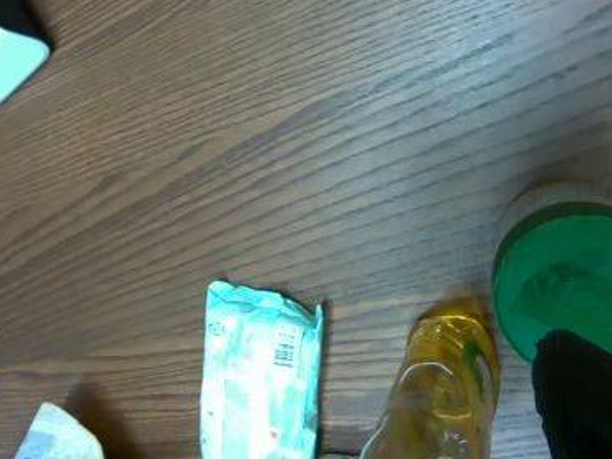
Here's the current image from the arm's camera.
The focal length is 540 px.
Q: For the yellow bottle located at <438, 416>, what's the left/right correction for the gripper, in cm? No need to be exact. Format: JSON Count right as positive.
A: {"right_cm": 6}
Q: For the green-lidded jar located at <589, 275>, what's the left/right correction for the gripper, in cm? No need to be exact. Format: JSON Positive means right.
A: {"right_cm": 11}
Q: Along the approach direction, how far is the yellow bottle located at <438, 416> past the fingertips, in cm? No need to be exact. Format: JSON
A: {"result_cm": 8}
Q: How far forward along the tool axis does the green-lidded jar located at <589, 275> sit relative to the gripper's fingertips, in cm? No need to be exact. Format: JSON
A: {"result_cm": 9}
